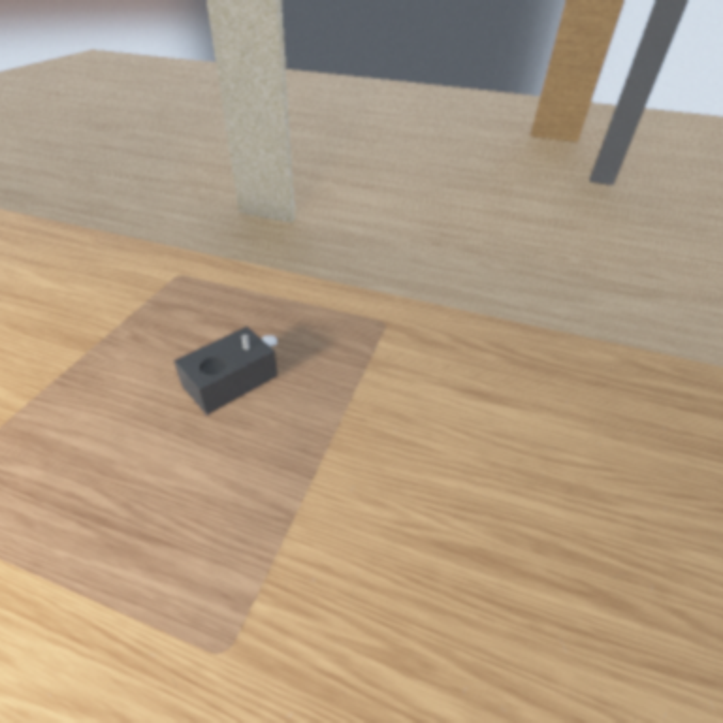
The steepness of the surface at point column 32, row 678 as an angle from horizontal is 0°.
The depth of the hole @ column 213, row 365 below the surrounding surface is 0.3 in.
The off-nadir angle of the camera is 47°.
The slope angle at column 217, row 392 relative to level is 89°.
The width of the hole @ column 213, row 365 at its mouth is 1.1 in.
